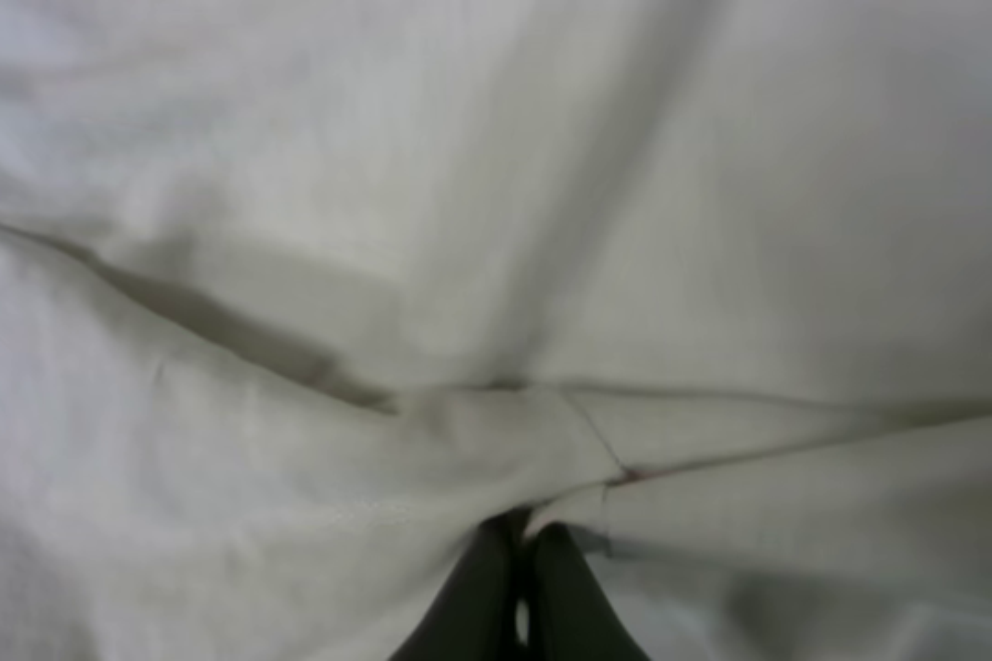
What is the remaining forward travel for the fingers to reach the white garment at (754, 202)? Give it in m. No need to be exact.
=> Roughly 0.03 meters.
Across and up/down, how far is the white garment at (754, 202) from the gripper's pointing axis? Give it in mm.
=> Go 38 millimeters right and 48 millimeters up.
